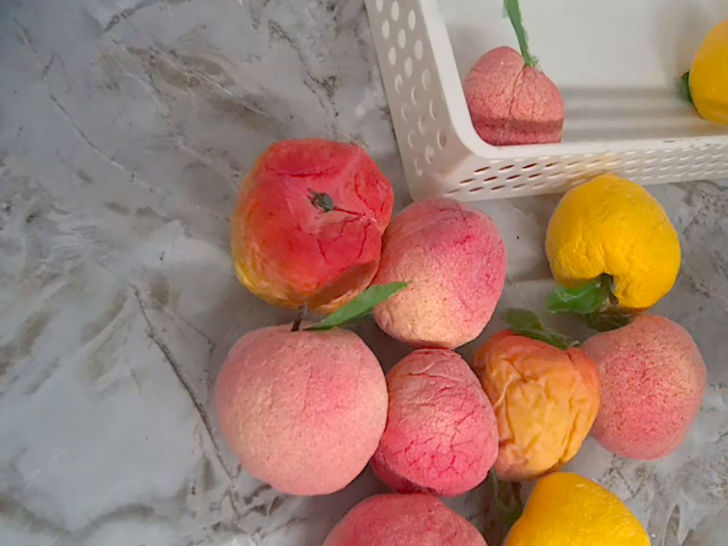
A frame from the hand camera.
### depth of pixel (114, 223)
(A) 30.4 cm
(B) 52.9 cm
A

### How far is pixel (703, 290) from where the picture was taken?
(A) 42.4 cm
(B) 104.6 cm
(C) 27.0 cm
(D) 66.6 cm
A

### what is distance of pixel (8, 220) to the camera
(A) 75.5 cm
(B) 46.8 cm
(C) 29.0 cm
(D) 121.8 cm
C

### Tell me the distance from the viewpoint to pixel (489, 158).
(A) 15.8 cm
(B) 29.0 cm
B

### From where the camera stands, is pixel (456, 264) or pixel (690, 320) closer?
(A) pixel (690, 320)
(B) pixel (456, 264)
B

### How far away from the viewer does pixel (276, 523) sit?
(A) 29.4 cm
(B) 41.5 cm
(C) 20.8 cm
(D) 58.6 cm
A

### Can you estimate how far pixel (276, 523) is from pixel (703, 290)?
(A) 19.7 cm
(B) 31.4 cm
B

